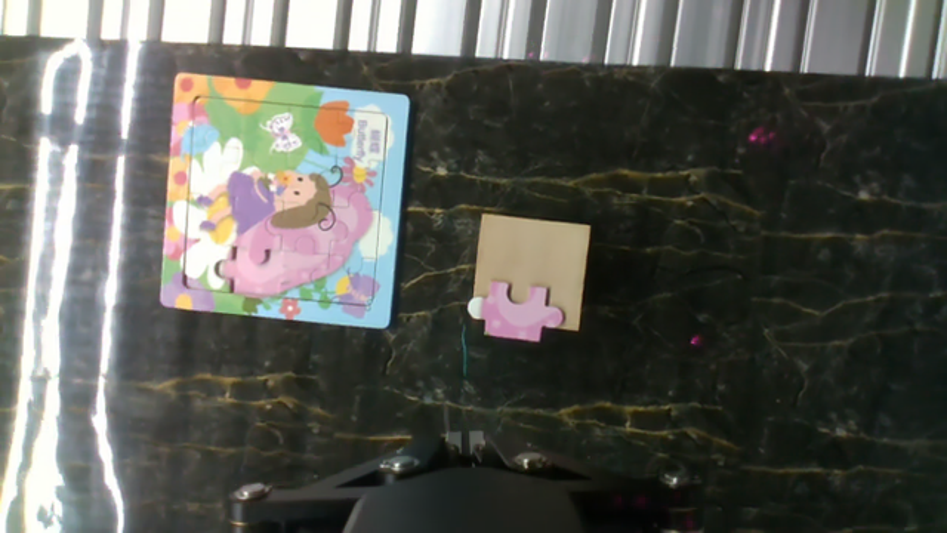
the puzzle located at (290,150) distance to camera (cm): 42.0
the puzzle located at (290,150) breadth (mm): 148
